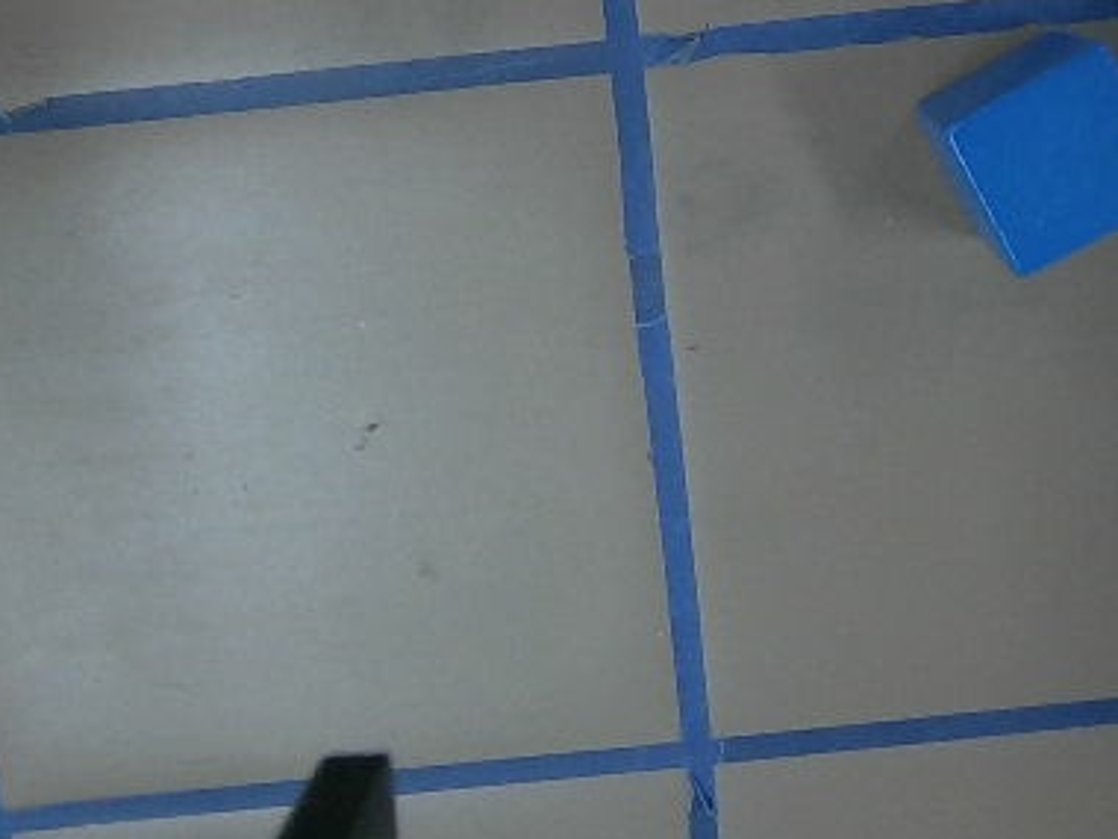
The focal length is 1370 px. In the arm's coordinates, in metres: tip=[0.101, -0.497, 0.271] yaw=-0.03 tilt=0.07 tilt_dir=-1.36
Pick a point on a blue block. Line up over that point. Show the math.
Blue block: at (1051, 151)
Spot straight below the gripper: (724, 306)
Error right in the picture ~ 0.087 m
Error up in the picture ~ 0.053 m
Picture right, in the arm's axes = (cos(yaw), sin(yaw)) = (cos(-0.03), sin(-0.03)) = (1.000, -0.030)
Picture up, in the arm's axes = (-sin(yaw), cos(yaw)) = (0.030, 1.000)
Move = error right * picture right + error up * picture up = 0.087 * (1.000, -0.030) + 0.053 * (0.030, 1.000) = (0.089, 0.050) m
Target = tip + move = (0.101, -0.497) + (0.089, 0.050) = (0.190, -0.447) m
Length of the move = sqrt(0.089**2 + 0.050**2) = 0.102 m
Lined up to begin with (within 0.02 m)? 0.102 >= 0.02, so no
